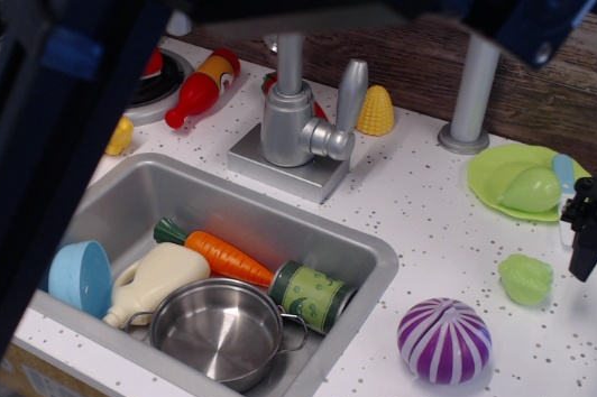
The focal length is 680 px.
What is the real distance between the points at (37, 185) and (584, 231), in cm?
34.7
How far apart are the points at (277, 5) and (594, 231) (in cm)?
33.8
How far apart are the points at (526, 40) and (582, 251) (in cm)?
32.3
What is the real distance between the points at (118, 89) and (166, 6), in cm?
1.7
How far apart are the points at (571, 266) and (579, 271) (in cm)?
0.6
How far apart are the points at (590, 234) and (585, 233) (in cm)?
0.3
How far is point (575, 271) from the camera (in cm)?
42.0
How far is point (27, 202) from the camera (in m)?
0.128
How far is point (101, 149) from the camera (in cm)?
13.0
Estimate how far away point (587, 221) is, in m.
0.392
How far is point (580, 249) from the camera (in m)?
0.403
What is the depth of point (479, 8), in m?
0.103
